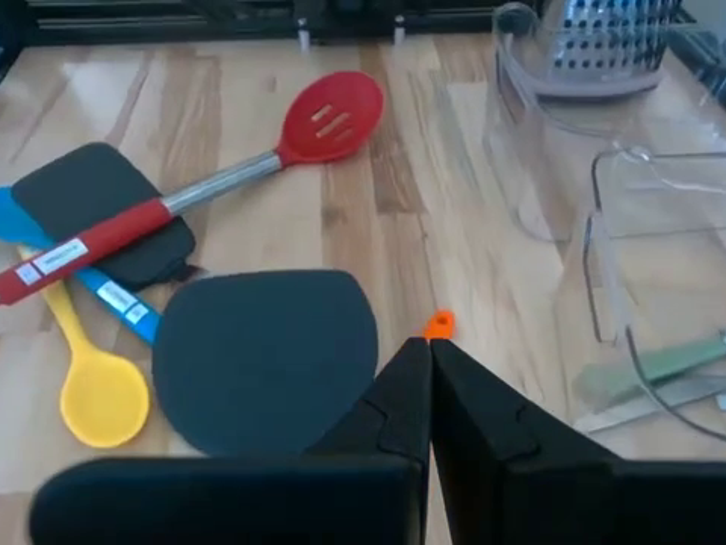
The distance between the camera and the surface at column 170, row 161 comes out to 16.9 inches.
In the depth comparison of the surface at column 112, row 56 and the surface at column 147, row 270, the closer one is the surface at column 147, row 270.
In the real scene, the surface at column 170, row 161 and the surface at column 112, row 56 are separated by 8.2 inches, point to point.
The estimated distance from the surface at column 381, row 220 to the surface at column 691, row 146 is 11.8 inches.
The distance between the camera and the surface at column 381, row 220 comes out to 15.0 inches.
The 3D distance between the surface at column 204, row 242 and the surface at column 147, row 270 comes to 1.8 inches.
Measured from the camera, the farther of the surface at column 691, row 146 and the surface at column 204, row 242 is the surface at column 691, row 146.
